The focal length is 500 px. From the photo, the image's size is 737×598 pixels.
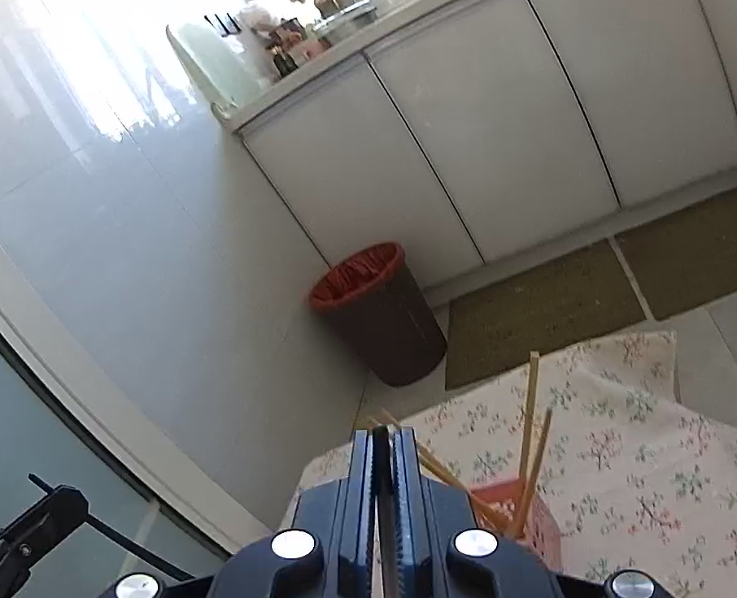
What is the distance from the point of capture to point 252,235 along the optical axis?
1.173 metres

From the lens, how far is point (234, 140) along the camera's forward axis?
4.082 feet

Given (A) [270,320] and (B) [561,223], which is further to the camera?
(B) [561,223]

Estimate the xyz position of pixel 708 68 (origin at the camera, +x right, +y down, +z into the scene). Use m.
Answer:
(0.811, -0.571, 0.910)

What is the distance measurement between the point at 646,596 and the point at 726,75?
4.353 ft

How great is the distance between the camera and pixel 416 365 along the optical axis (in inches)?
48.82

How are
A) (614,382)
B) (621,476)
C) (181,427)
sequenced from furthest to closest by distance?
(181,427)
(614,382)
(621,476)

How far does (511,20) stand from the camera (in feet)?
3.199

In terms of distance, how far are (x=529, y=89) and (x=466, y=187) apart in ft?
0.979

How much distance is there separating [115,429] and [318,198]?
35.39 inches

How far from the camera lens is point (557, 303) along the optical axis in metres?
1.181

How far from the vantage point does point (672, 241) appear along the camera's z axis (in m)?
1.095

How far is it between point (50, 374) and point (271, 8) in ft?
5.012

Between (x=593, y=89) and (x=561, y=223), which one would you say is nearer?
(x=593, y=89)

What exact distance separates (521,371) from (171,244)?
0.678 m

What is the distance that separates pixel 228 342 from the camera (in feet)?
3.172

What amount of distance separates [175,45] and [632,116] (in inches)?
45.84

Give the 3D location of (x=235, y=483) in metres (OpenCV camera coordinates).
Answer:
(-0.240, 0.327, 0.832)

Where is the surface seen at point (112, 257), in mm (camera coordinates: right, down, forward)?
(-438, -76, 780)

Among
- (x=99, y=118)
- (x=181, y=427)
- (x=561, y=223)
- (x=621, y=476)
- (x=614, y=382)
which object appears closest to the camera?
(x=621, y=476)

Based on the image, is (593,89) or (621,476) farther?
(593,89)

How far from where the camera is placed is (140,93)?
3.168ft

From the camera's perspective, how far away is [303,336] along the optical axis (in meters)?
1.201
